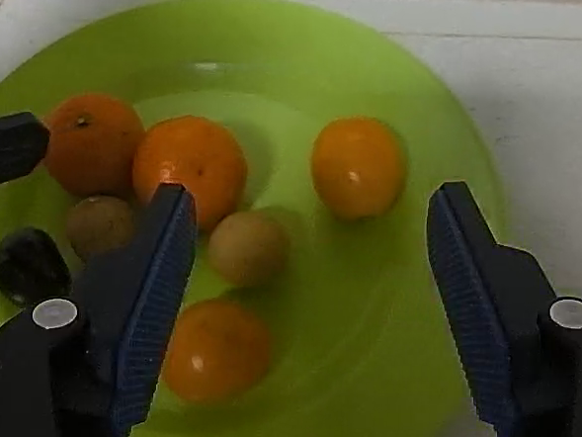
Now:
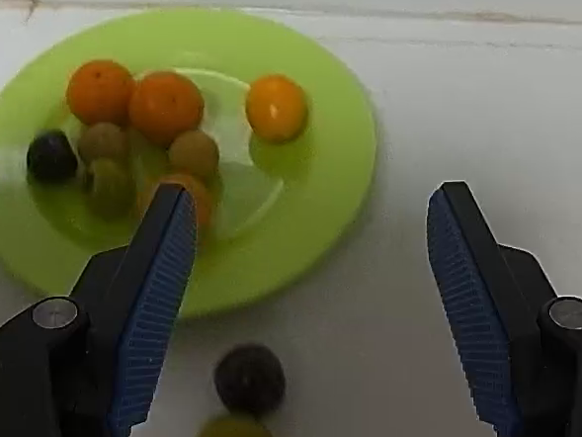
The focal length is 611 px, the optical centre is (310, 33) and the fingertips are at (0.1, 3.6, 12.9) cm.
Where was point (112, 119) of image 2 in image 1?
[109, 190]
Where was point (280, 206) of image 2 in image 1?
[371, 329]
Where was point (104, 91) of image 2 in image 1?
[95, 147]
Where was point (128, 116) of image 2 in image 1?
[133, 188]
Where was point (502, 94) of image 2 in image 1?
out of view
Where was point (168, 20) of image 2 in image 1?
[189, 10]
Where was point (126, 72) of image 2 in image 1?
[129, 113]
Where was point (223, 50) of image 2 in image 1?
[270, 58]
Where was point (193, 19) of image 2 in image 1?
[224, 9]
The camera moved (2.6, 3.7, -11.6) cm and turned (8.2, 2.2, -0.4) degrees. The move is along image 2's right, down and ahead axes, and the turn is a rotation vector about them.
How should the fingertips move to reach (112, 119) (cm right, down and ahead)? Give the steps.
Same point in image 1: (109, 190)
Lens distortion: noticeable, but triangulation still works here
Without the rotation = (109, 190) rotated by (-8.2, -2.2, 0.4) degrees = (70, 289)
Shift in y = 289 - 119 = 170 px
Pixels from centre = 289 - 33 = 256 px
Depth = (focal length * move down - pixels from centre * move ahead) / shift = (611 * 3.7 - 256 * (-11.6)) / 170 = (2260.7 - (-2969.6)) / 170 = 5230.3 / 170 = 30.8 cm
Right of the camera ≈ -10.5 cm
Down from the camera ≈ 4.5 cm
From the fingertips = (right, down, depth) - fingertips = (-10.5, 4.5, 30.8) - (0.1, 3.6, 12.9) = (-10.6, 0.9, 17.9) cm
If I closed now, would that point be between the fingertips? no
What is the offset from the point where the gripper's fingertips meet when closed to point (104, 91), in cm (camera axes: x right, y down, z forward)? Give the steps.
Same point in image 1: (95, 147)
Lens distortion: noticeable, but triangulation still works here
Without the rotation = (95, 147) rotated by (-8.2, -2.2, 0.4) degrees = (58, 241)
Shift in y = 241 - 91 = 150 px
Pixels from centre = 241 - 33 = 208 px
Depth = (focal length * move down - pixels from centre * move ahead) / shift = (611 * 3.7 - 208 * (-11.6)) / 150 = (2260.7 - (-2412.8)) / 150 = 4673.5 / 150 = 31.2 cm
Right of the camera ≈ -11.0 cm
Down from the camera ≈ 3.1 cm
From the fingertips = (right, down, depth) - fingertips = (-11.0, 3.1, 31.2) - (0.1, 3.6, 12.9) = (-11.1, -0.5, 18.3) cm
If I closed now, would that point be between the fingertips? no
